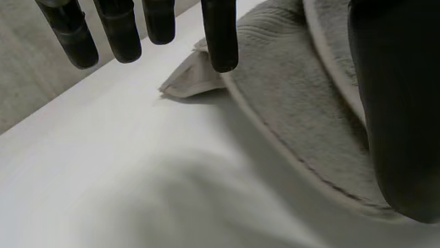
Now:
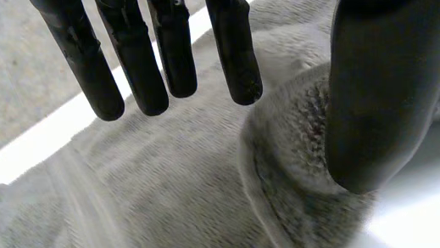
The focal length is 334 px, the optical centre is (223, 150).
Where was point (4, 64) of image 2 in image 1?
out of view
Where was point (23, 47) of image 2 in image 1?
out of view
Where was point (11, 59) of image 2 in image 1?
out of view
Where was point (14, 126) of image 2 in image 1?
out of view
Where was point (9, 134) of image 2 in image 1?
out of view
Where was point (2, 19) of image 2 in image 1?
out of view
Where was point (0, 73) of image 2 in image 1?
out of view
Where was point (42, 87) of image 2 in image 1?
out of view
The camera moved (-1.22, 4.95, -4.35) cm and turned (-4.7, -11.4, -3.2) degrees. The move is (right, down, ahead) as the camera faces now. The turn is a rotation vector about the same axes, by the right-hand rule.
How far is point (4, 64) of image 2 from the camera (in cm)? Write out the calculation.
Same point in image 1: out of view, so can't triangulate
Depth by eye ≈ 54.9 cm
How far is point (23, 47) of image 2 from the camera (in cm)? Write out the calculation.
Same point in image 1: out of view, so can't triangulate
Depth by eye ≈ 55.7 cm
